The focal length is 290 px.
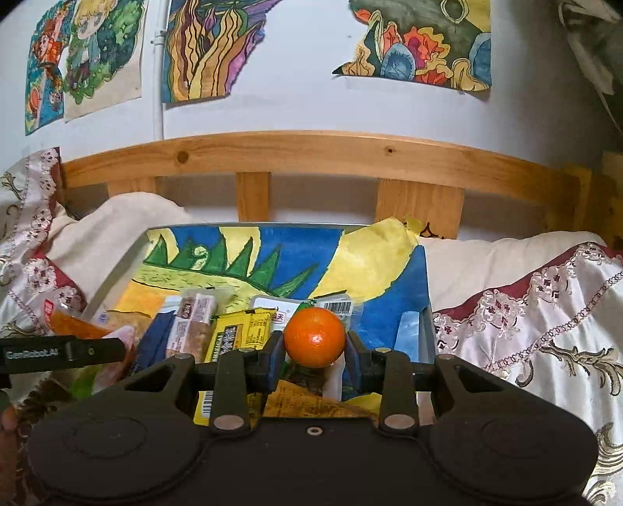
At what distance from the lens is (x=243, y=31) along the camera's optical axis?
316 millimetres

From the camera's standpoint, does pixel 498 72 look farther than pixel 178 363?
Yes

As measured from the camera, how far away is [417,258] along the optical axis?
26.4 cm

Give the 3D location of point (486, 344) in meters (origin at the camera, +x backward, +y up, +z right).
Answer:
(-0.210, -0.063, 0.144)

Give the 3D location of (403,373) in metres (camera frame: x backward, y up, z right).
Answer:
(-0.080, -0.031, 0.026)

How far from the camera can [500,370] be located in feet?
0.63

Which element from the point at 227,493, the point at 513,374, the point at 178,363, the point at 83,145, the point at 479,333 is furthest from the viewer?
the point at 83,145

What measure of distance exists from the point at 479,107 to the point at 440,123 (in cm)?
7.0

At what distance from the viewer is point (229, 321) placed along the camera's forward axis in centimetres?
23.1

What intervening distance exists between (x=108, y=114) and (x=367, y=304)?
566 mm

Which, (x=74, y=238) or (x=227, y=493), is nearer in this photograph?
(x=227, y=493)

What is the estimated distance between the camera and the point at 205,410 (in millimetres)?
167

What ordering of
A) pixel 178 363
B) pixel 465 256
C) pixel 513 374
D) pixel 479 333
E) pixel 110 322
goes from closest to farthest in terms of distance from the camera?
1. pixel 178 363
2. pixel 513 374
3. pixel 479 333
4. pixel 110 322
5. pixel 465 256

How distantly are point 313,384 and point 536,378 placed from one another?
18.0 cm

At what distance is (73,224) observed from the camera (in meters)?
0.35

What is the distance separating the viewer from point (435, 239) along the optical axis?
0.33m

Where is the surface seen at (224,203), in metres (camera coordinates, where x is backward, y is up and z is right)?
(-0.391, 0.093, -0.128)

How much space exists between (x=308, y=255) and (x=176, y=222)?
0.19 meters

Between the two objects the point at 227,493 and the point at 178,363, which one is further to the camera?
the point at 178,363

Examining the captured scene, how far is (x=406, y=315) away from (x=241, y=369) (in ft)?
0.60

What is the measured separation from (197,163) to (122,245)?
153mm

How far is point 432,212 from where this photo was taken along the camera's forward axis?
13.68 inches

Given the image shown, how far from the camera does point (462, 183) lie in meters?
0.32
